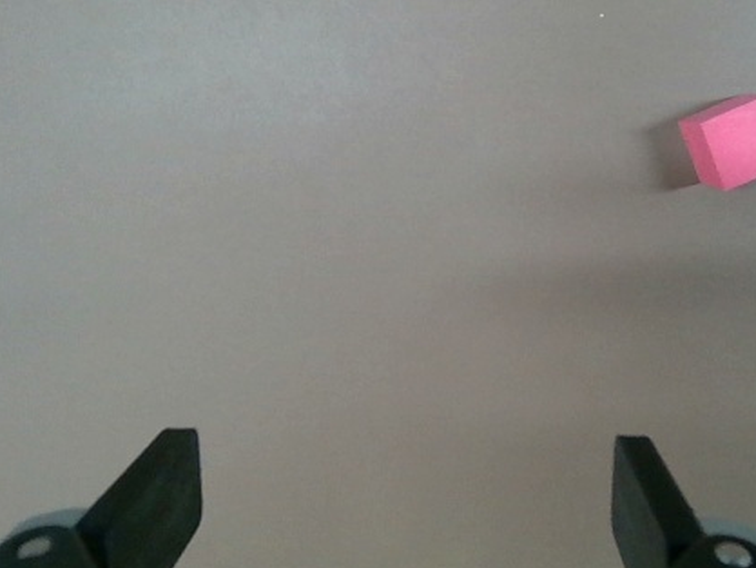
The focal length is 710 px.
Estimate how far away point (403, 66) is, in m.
0.61
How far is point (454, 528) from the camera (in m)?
0.68
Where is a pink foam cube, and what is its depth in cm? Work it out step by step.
Position in the image: (738, 142)
Edges: (721, 102), (753, 181)
Size in the image = sqrt((753 - 721)**2 + (181 - 102)**2) = 85 px
True size ~ 6.9 cm
Depth = focal length * true size / size in the image = 710 * 6.9 / 85 = 57.6 cm
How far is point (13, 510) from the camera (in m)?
0.69
